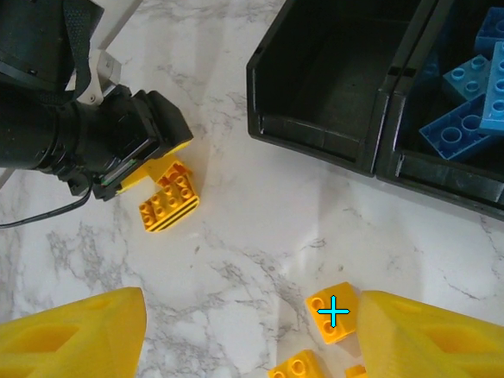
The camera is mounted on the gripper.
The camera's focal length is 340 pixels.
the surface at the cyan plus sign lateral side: right
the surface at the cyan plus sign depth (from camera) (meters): 0.23
